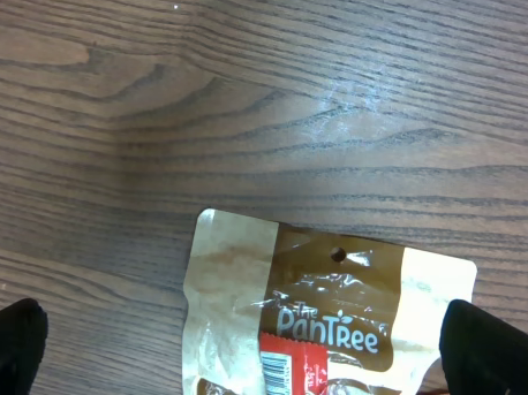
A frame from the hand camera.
From the fingertips, the distance to the tan pouch comes to 116 millimeters.
